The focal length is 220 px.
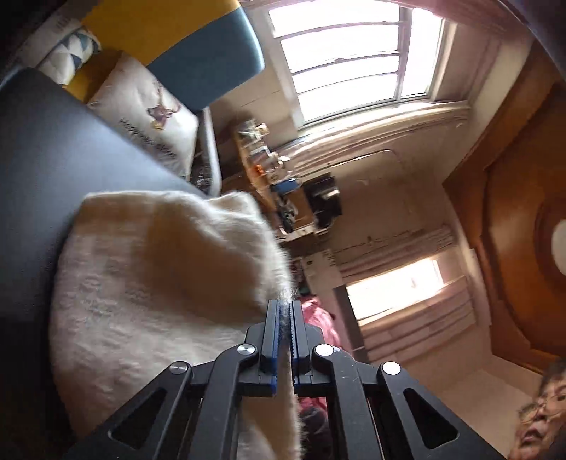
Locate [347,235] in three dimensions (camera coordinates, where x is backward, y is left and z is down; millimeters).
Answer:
(-2963, -924, -177)

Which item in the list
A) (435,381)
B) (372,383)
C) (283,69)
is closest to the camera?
(372,383)

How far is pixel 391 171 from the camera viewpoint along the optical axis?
242.4 centimetres

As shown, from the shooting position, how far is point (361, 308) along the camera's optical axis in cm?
277.5

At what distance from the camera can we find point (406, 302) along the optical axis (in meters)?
2.63

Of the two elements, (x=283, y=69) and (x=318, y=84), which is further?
(x=318, y=84)

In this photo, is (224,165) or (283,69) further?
(224,165)

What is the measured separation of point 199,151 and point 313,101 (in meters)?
1.05

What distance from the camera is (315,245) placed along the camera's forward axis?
3.01 meters

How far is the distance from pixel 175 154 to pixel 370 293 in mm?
2807

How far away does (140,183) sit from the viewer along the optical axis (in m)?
0.34

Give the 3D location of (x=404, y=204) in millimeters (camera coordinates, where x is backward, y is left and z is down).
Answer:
(-2786, -1804, -642)

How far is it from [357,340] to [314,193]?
2.01m

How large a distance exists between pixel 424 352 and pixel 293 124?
3172 millimetres

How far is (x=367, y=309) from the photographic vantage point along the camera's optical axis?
2753 mm

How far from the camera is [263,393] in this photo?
0.07m

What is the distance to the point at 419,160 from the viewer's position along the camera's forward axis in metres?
2.08
